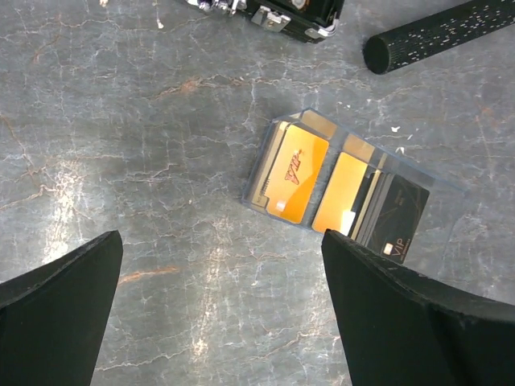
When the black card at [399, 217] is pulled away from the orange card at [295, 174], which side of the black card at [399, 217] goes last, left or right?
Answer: Left
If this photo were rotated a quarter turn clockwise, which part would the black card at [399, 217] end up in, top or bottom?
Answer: Bottom
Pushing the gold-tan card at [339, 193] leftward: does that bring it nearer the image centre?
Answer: Yes
